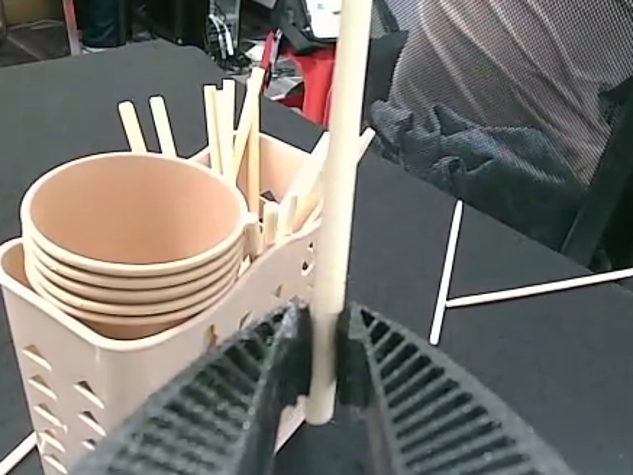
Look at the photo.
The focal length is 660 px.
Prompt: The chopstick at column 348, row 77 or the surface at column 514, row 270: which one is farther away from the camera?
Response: the surface at column 514, row 270

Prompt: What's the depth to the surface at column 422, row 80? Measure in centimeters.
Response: 89.8 centimeters

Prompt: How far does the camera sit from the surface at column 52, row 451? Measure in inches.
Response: 11.1 inches

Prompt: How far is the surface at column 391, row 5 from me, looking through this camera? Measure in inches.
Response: 34.3 inches

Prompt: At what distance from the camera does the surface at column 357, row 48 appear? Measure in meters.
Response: 0.134 meters

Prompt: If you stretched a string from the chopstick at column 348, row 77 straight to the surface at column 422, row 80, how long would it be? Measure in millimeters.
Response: 799 millimeters

